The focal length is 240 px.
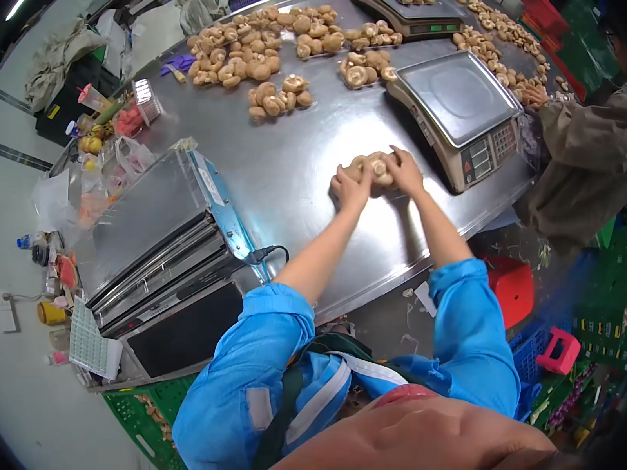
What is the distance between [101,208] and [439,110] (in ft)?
3.346

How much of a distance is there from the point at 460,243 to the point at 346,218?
0.219m

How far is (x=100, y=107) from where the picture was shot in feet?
1.997

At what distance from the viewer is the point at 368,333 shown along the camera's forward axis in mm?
1369

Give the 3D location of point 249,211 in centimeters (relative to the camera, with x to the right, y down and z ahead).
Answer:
(-16.6, -6.0, 61.3)

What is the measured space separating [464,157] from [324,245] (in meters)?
0.426

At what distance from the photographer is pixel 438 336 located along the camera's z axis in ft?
0.979

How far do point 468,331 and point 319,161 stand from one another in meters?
0.491

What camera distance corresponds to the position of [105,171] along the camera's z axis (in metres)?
0.630

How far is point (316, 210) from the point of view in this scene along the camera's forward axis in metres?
0.572

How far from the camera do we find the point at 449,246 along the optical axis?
0.384m

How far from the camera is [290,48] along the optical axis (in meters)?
0.622

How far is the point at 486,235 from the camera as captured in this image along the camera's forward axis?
1.401 m

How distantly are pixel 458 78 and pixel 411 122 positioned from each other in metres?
0.206

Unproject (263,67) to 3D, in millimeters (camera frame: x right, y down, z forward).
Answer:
(-140, -480, 559)

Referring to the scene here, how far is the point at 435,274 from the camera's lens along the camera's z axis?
1.228 feet

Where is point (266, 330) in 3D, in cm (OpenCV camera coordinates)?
(-5.7, 11.8, 27.7)

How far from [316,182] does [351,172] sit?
109 millimetres
